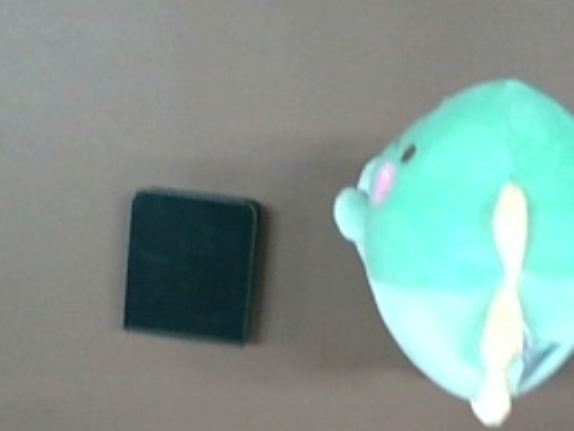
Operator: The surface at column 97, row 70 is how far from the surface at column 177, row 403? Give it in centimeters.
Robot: 19.7 centimeters
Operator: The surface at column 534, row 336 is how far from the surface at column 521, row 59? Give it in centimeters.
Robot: 21.1 centimeters
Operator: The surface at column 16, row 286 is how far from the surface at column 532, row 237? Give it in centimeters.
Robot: 33.2 centimeters
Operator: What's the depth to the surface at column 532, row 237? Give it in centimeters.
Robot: 30.4 centimeters
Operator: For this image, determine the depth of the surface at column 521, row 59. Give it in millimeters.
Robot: 471 millimeters
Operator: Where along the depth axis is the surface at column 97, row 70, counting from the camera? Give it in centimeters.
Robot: 50.3 centimeters
